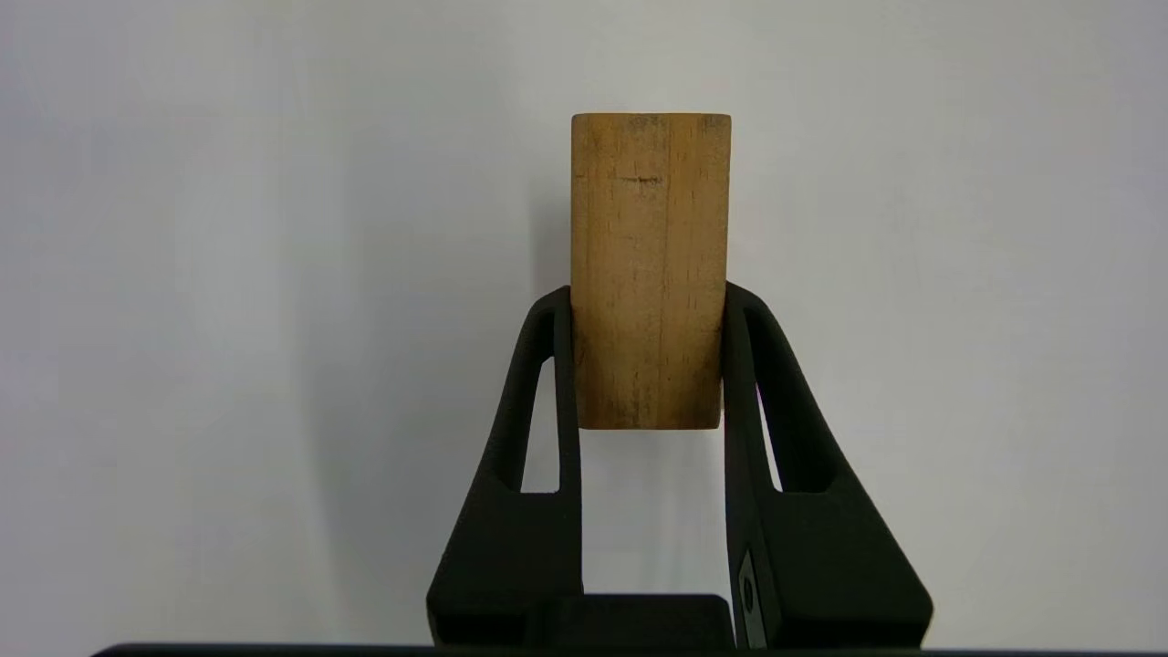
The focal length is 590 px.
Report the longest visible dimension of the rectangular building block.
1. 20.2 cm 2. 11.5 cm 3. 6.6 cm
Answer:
3.
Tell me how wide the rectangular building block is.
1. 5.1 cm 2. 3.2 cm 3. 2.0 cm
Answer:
2.
